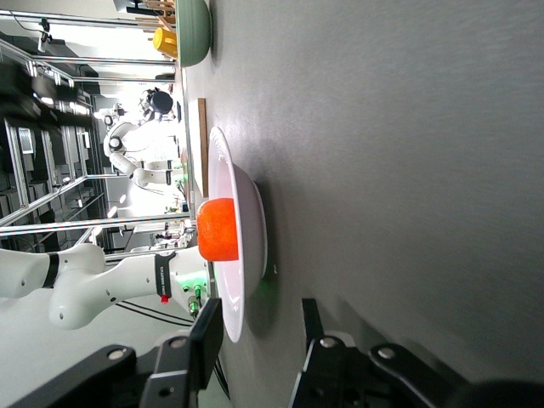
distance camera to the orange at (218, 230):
31 cm
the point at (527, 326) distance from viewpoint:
8 cm
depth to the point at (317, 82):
18 cm
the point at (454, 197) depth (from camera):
10 cm
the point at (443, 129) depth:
10 cm
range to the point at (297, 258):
23 cm
